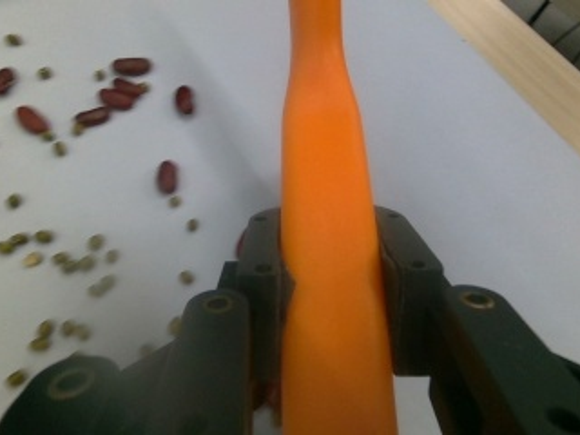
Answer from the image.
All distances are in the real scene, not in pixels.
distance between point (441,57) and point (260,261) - 0.21 meters
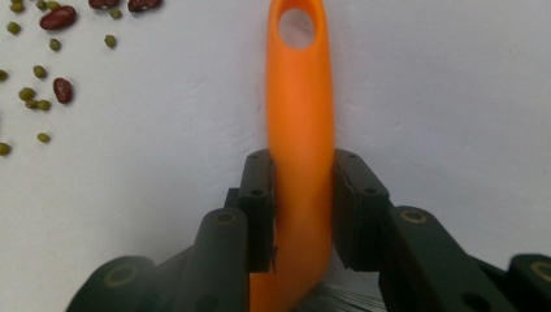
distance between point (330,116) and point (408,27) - 0.07 meters
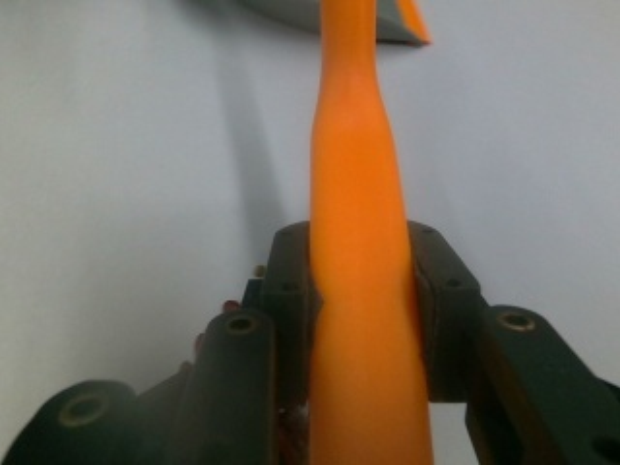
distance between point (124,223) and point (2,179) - 0.06 meters
